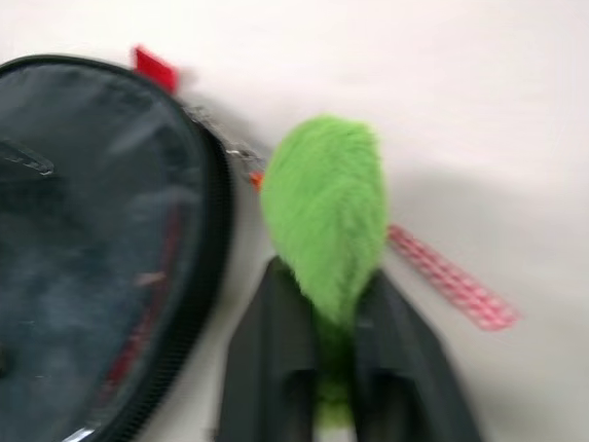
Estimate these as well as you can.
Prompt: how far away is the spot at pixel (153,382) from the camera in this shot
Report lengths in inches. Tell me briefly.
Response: Somewhere near 4.4 inches.

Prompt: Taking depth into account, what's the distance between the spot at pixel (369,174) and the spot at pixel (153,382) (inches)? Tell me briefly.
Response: Roughly 3.3 inches in a straight line.

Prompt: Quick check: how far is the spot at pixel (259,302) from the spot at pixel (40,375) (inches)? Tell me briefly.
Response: ~3.7 inches

